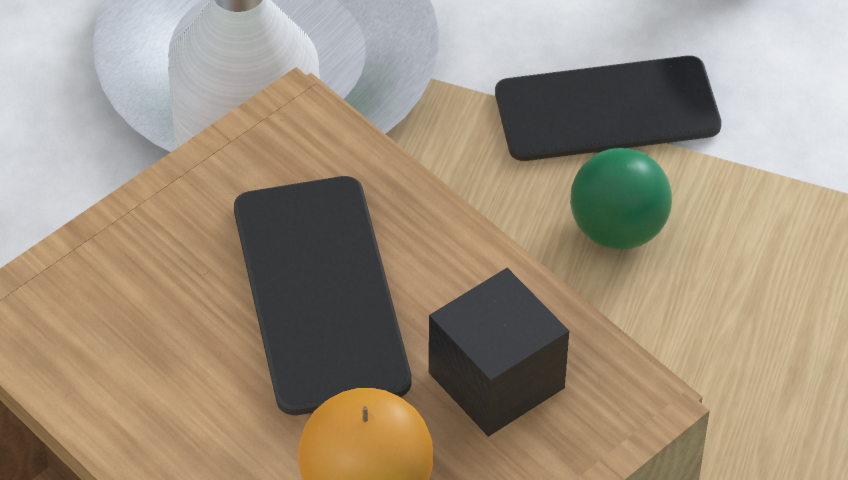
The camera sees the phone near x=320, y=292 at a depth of 4.8ft.
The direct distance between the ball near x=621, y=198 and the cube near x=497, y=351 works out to 1.5ft.
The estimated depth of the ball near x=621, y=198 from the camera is 6.0ft.
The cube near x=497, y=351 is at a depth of 4.6ft.
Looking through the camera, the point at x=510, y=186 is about 6.2ft away.
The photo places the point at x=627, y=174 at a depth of 6.0ft.
